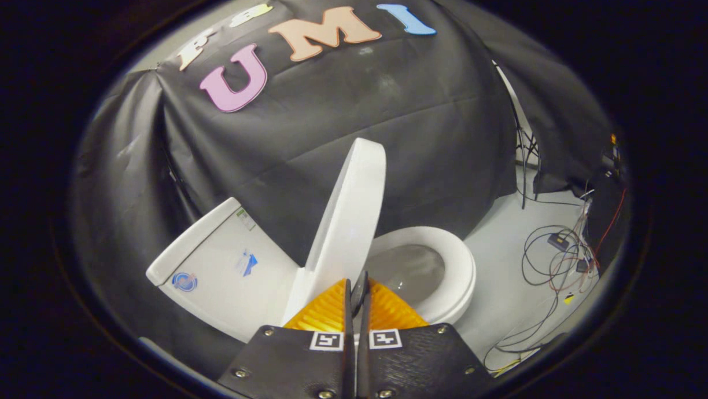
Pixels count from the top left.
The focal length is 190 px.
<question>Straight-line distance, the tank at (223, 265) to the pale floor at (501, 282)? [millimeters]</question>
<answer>856 millimetres.</answer>
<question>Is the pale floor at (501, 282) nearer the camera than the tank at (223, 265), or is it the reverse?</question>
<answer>The tank.</answer>
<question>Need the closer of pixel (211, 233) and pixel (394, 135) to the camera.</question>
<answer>Pixel (211, 233).</answer>
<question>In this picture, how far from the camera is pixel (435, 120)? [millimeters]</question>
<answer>575 millimetres.</answer>
